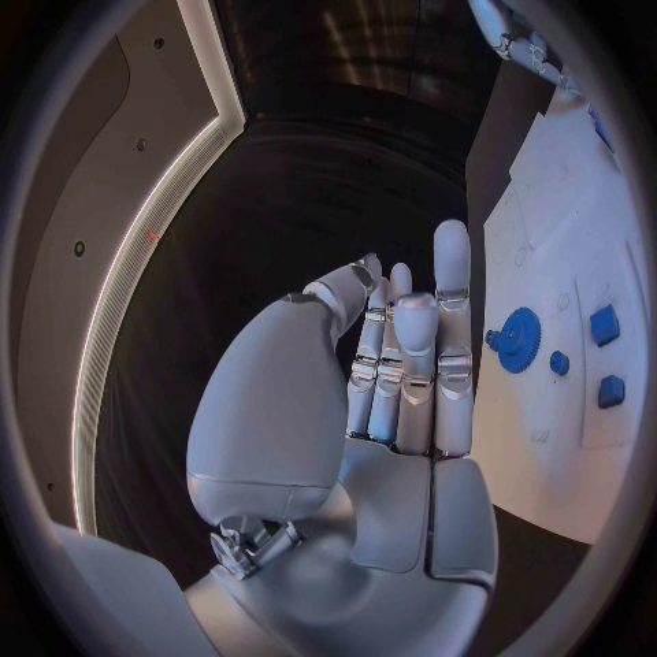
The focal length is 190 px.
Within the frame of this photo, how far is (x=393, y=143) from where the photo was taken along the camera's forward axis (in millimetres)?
821

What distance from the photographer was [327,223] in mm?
698

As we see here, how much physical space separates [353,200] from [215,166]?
1.106m

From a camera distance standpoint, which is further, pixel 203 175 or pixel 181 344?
pixel 203 175

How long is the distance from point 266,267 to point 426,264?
0.596 meters

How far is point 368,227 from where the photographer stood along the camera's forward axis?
2.196ft

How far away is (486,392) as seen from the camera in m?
0.190

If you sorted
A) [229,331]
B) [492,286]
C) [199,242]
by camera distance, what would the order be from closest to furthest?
1. [492,286]
2. [229,331]
3. [199,242]

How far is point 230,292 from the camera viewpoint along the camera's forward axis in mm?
682

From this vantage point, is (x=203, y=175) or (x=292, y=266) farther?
(x=203, y=175)

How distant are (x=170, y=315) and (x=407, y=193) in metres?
1.193

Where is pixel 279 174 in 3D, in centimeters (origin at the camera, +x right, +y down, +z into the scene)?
(-26.8, -65.1, 83.2)

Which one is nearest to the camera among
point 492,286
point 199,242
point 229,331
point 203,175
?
point 492,286

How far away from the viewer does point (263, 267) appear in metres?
0.686

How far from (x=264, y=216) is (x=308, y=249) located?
11.26 inches

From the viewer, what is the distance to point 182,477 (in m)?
0.507

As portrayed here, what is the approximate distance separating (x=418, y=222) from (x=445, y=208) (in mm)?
175

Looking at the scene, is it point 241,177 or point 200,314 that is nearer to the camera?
point 200,314

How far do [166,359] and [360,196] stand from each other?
1047 mm

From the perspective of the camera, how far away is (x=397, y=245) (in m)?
0.636

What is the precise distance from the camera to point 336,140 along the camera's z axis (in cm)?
86.5

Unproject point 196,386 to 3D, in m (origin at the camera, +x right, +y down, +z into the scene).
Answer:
(-0.524, 0.177, 0.606)

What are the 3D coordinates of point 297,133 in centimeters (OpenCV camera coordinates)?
(-21.5, -101.0, 94.0)
